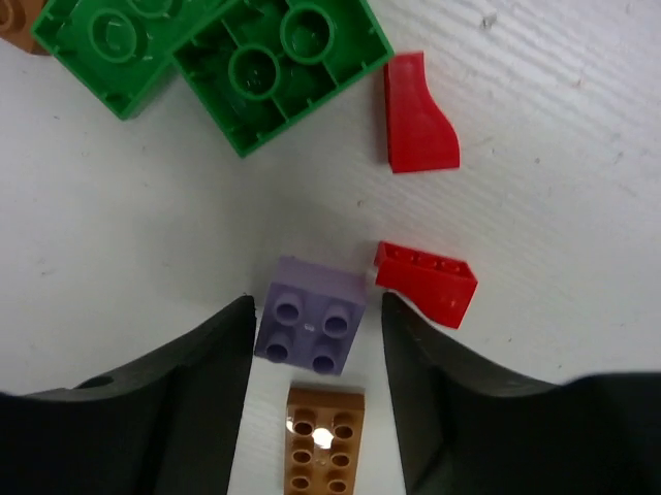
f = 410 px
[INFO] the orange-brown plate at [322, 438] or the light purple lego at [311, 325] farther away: orange-brown plate
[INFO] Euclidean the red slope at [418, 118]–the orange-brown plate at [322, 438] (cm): 13.1
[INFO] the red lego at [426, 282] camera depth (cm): 13.0
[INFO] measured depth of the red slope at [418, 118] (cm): 11.1
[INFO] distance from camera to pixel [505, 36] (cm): 11.4
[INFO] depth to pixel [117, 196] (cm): 14.0
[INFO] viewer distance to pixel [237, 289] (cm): 15.2
